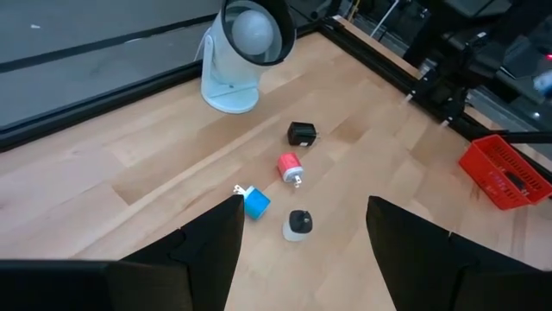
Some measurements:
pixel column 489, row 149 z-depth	64.1 centimeters.
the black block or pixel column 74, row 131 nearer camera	Pixel column 74, row 131.
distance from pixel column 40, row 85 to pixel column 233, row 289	167.6 centimeters.
